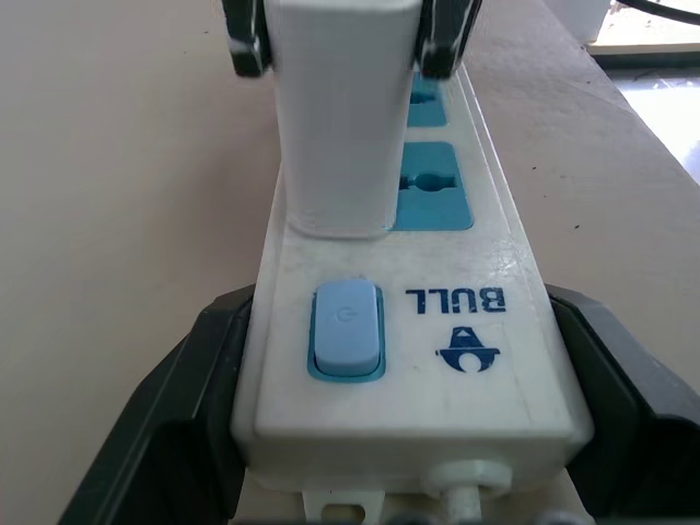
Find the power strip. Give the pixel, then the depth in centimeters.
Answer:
(482, 328), 7.9 centimeters

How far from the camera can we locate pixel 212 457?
0.064 metres

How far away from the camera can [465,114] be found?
13.0 cm

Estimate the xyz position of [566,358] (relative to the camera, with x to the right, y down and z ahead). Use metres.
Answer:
(0.038, 0.017, 0.075)

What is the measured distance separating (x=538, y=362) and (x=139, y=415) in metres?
0.065

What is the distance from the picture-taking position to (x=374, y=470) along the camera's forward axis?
0.248ft

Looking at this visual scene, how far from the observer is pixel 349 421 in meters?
0.067

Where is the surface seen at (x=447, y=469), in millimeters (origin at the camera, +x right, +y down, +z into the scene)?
(17, 35, 72)

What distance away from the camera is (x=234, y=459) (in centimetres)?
7.1

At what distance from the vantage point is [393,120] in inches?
3.07

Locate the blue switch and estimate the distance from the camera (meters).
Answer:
[347, 328], 0.075 meters

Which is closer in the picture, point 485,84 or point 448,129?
point 448,129

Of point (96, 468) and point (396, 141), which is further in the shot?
point (396, 141)

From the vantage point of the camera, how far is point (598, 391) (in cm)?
6.8

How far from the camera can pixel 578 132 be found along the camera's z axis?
0.180 m

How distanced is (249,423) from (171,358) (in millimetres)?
17

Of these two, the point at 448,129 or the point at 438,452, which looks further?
the point at 448,129

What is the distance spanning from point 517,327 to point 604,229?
85 millimetres

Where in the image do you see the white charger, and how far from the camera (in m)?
(340, 121), 0.077 m

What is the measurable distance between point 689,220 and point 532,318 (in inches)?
4.16
